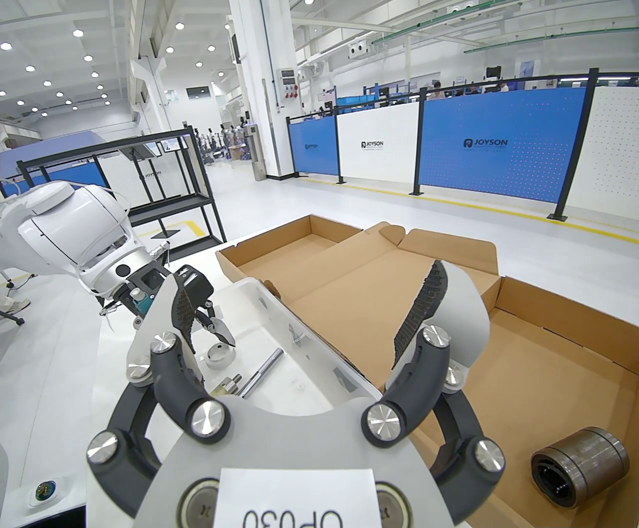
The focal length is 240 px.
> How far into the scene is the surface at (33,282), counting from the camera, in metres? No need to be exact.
2.62
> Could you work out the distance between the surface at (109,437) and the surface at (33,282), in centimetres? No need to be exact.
396
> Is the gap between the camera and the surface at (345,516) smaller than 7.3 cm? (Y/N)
Y.
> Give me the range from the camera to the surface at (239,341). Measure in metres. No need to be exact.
0.44
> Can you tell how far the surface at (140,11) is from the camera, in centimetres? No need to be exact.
317
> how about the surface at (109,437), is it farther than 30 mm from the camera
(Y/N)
Y.
